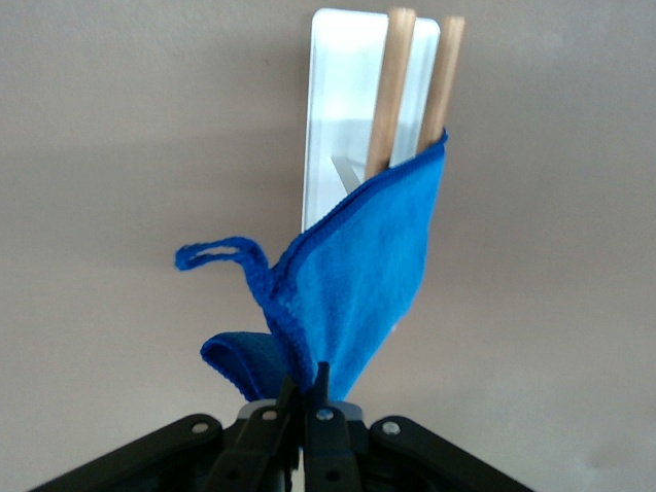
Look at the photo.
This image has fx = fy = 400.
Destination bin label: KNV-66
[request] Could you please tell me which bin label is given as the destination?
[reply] KNV-66
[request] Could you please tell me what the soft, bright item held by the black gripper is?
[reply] It is a blue cloth with a hanging loop.
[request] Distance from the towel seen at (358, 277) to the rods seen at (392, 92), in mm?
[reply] Roughly 113 millimetres
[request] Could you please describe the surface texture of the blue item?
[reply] It looks soft and fuzzy, with a thick stitched edge.
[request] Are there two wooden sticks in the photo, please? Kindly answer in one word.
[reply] Yes
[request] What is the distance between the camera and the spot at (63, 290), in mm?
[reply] Roughly 403 millimetres
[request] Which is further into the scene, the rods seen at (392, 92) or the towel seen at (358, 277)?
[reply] The rods
